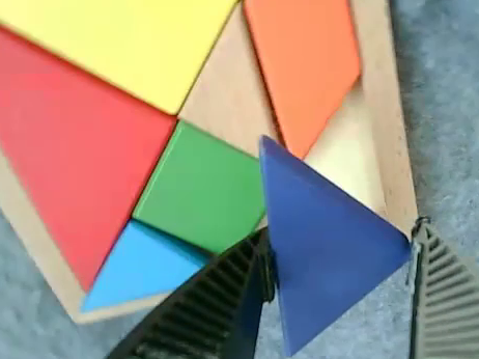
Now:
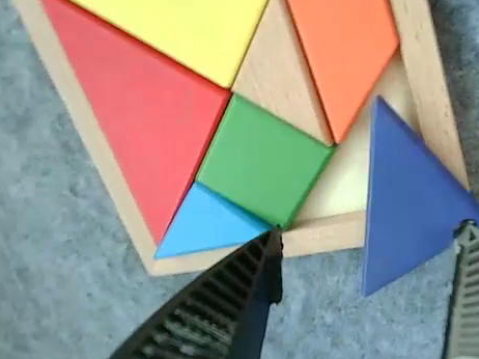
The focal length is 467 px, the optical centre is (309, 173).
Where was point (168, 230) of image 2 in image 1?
[97, 270]
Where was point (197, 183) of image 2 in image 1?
[134, 220]
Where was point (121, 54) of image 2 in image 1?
[36, 75]
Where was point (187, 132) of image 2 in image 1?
[122, 162]
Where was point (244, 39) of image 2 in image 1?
[196, 63]
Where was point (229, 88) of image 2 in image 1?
[176, 115]
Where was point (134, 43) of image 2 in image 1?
[53, 62]
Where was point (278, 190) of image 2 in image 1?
[231, 217]
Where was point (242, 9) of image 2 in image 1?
[195, 30]
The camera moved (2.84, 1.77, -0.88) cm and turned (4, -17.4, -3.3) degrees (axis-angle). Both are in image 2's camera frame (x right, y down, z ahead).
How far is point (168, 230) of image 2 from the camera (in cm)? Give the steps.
Same point in image 1: (97, 270)
Lens distortion: small
Corrected for the turn = (97, 270) rotated by (-4, 17.4, 3.3) degrees = (244, 287)
Disparity in x = 244 - 168 = 76 px
Pixels from centre = 244 - 309 = -65 px
Depth = (focal length * move right - pixels from centre * move ahead) / disparity = (467 * 2.84 - (-65) * (-0.88)) / 76 = (1326.28 - 57.2) / 76 = 1269.08 / 76 = 16.7 cm
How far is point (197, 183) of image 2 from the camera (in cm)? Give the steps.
Same point in image 1: (134, 220)
Lens distortion: small
Corrected for the turn = (134, 220) rotated by (-4, 17.4, 3.3) degrees = (279, 244)
Disparity in x = 279 - 197 = 82 px
Pixels from centre = 279 - 309 = -30 px
Depth = (focal length * move right - pixels from centre * move ahead) / disparity = (467 * 2.84 - (-30) * (-0.88)) / 82 = (1326.28 - 26.4) / 82 = 1299.88 / 82 = 15.9 cm
